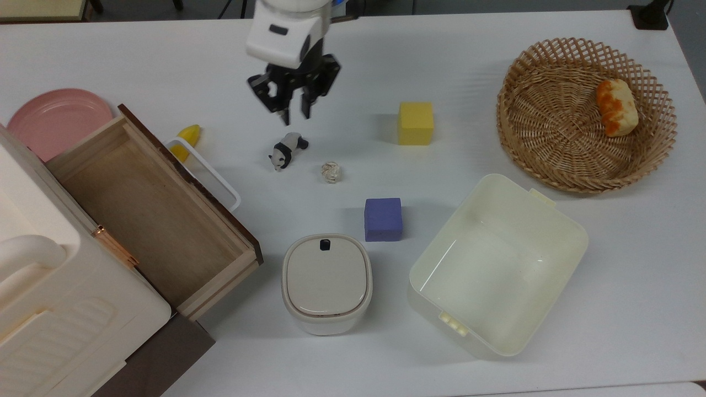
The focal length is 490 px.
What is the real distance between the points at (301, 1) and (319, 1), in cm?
2.1
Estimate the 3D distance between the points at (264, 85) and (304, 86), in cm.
6.2
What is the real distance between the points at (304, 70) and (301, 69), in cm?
0.4
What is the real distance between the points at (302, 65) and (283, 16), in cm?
8.2
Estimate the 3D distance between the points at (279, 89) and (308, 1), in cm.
17.8
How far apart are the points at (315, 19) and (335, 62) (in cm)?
13.9
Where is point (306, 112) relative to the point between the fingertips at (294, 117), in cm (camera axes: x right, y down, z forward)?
1.9, -0.6, -0.9
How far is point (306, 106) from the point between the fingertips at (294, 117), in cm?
3.1
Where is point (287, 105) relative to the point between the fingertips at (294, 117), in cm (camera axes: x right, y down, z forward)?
-0.5, -0.9, -5.1
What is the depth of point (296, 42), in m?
0.552
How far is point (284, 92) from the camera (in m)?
0.688
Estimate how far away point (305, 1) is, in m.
0.544
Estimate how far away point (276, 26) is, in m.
0.555
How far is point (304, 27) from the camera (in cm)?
55.7
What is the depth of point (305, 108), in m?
0.756
